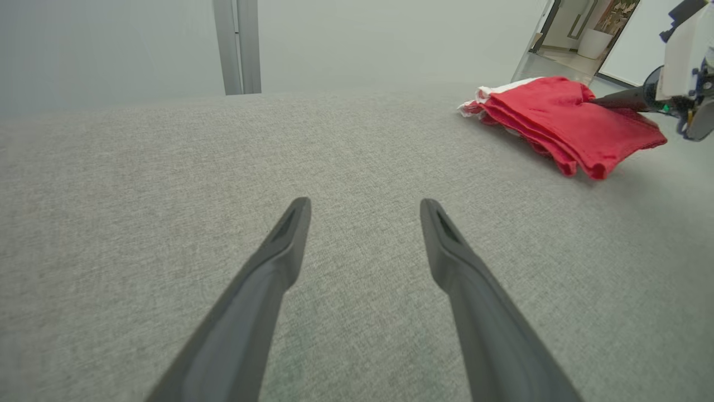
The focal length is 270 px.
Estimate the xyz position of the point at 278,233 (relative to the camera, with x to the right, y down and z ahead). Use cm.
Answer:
(-2.5, 1.3, 8.7)

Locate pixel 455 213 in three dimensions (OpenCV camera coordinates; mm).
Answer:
(69, 15, 190)

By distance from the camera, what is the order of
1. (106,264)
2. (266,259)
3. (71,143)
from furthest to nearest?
(71,143) > (106,264) > (266,259)

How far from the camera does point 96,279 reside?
11.7 cm

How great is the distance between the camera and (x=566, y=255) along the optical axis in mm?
181

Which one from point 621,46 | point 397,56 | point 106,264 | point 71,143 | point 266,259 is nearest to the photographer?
point 266,259

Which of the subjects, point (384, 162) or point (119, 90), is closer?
point (384, 162)

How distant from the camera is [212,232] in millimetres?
146

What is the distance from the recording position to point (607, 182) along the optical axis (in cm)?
27.5

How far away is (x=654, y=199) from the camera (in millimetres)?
274

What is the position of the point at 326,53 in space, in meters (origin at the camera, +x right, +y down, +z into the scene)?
(-0.070, -0.324, 0.637)

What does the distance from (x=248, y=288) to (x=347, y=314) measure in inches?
2.77

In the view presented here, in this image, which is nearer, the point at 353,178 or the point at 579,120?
the point at 353,178

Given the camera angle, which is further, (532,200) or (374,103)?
(374,103)

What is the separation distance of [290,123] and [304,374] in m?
0.209

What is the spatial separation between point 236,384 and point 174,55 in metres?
0.606

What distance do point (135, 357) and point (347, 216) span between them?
116mm

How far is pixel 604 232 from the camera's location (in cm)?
21.0

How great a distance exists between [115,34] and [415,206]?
1.860 feet

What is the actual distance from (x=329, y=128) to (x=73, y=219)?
18.9cm

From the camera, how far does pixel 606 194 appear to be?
0.256m

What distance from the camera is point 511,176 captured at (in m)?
0.242

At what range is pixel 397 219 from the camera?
17.5 centimetres
